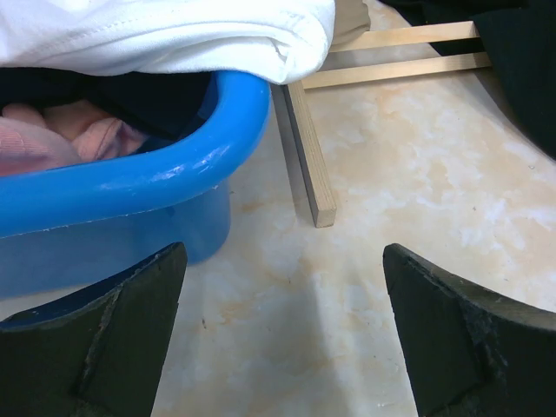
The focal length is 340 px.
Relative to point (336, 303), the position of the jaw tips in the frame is higher.
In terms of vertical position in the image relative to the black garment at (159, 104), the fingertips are further down.
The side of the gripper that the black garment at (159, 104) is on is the left.
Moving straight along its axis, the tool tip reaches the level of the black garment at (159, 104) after 7 centimeters.
